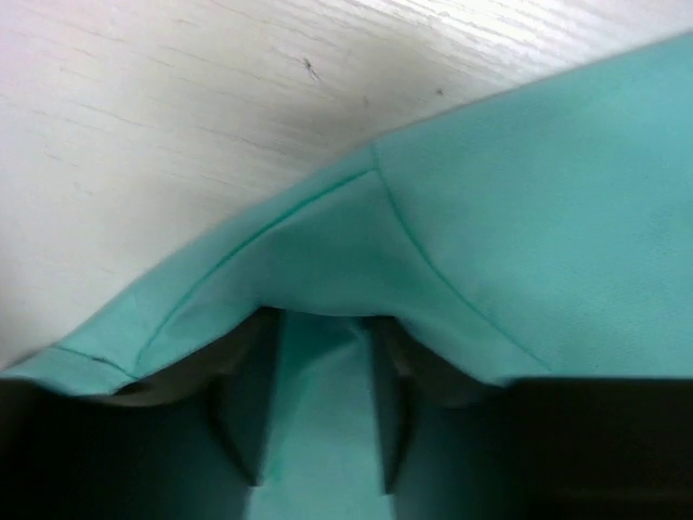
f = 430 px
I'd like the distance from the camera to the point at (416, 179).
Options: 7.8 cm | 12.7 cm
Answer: 12.7 cm
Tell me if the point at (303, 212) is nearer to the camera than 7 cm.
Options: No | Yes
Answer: No
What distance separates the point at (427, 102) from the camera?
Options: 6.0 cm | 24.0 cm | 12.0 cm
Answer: 12.0 cm
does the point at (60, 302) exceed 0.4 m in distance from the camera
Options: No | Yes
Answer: No
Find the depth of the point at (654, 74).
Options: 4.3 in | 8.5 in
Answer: 4.3 in
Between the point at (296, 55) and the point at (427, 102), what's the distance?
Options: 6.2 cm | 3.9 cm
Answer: 3.9 cm
